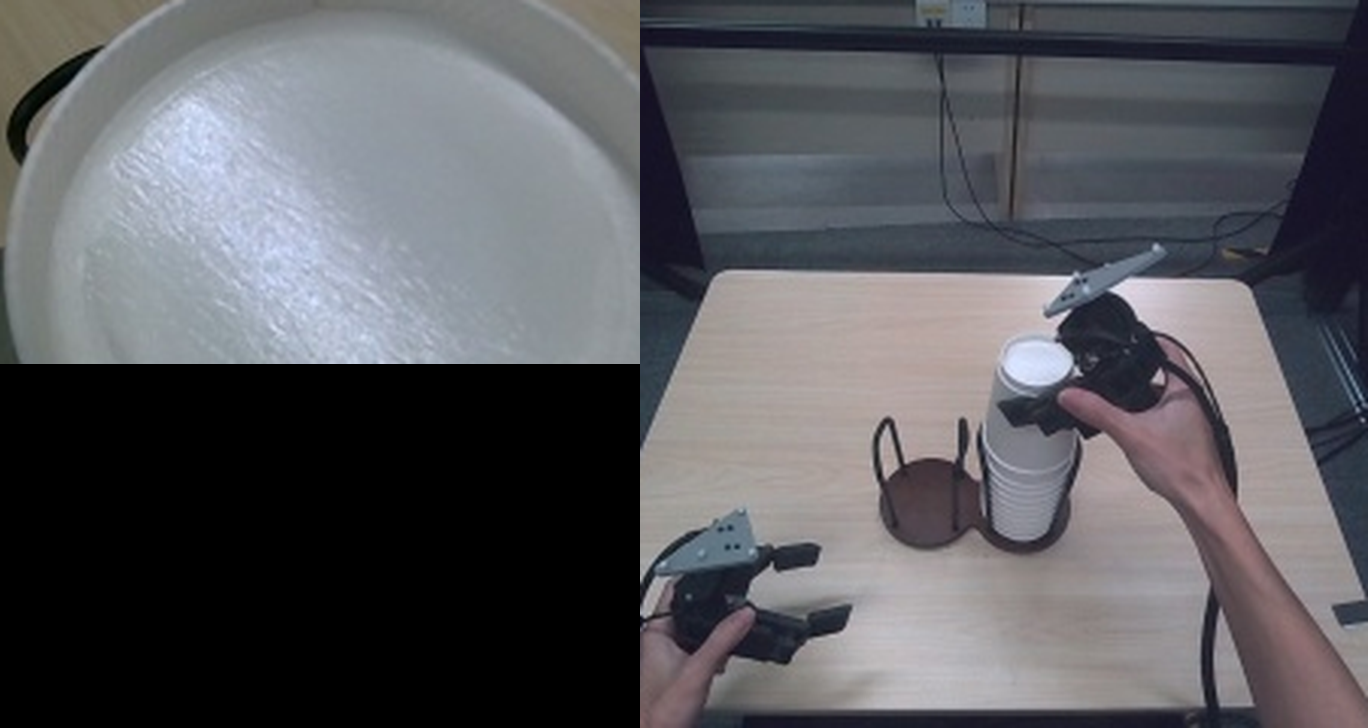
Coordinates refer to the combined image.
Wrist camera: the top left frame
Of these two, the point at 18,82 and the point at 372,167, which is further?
the point at 18,82

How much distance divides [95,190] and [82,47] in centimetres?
35.2

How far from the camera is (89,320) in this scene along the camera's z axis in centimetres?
7.0

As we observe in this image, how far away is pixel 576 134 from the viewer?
8.3 centimetres

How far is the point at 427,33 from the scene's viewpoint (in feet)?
0.293

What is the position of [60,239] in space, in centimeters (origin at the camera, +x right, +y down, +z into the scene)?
(-2.8, 0.6, 7.5)

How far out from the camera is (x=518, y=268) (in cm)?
7.4

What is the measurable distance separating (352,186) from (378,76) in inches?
0.61

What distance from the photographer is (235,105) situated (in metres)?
0.084

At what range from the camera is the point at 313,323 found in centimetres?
7.1

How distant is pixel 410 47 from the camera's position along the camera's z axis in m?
0.088

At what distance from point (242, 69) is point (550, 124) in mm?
37

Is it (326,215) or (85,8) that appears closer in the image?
(326,215)

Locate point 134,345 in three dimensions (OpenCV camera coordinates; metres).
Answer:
(-0.018, 0.016, 0.069)

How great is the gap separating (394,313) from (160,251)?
25mm

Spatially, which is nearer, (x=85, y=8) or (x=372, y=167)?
(x=372, y=167)

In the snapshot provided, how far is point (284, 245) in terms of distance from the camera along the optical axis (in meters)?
0.075

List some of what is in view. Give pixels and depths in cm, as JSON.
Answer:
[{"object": "top cup", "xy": [355, 271], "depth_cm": 7.4}]
